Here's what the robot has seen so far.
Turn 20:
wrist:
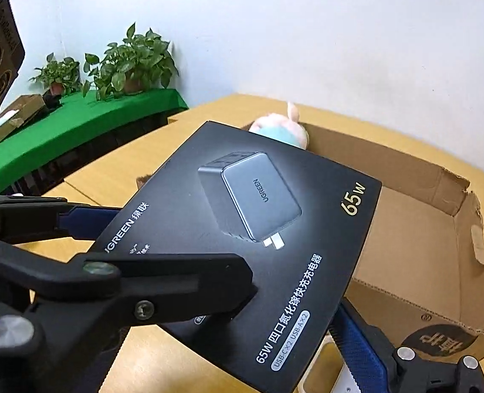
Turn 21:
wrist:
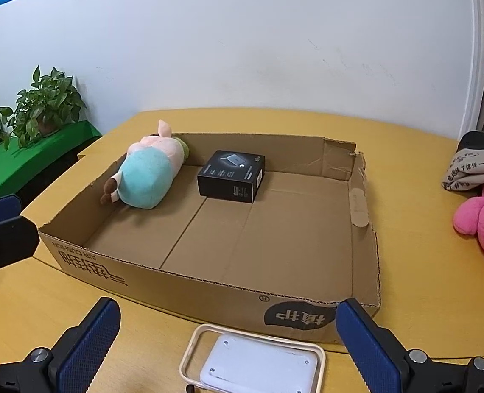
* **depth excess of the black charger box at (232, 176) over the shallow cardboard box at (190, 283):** 206 millimeters.
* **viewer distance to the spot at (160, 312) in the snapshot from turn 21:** 291 millimeters.
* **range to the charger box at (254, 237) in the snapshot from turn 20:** 99 millimeters.
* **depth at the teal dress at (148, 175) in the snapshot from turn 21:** 399 millimeters.
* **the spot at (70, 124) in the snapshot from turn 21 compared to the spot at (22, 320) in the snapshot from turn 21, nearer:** The spot at (22, 320) in the snapshot from turn 21.
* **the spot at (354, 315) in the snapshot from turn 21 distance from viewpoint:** 88 millimeters.
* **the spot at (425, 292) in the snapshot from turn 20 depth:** 262 millimeters.
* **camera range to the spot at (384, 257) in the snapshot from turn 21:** 336 millimeters.
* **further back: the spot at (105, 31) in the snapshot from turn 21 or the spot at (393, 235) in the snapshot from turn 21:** The spot at (105, 31) in the snapshot from turn 21.
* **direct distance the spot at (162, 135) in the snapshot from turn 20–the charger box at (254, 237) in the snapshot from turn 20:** 644 millimeters.
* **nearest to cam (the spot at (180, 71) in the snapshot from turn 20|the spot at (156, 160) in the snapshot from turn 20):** The spot at (156, 160) in the snapshot from turn 20.
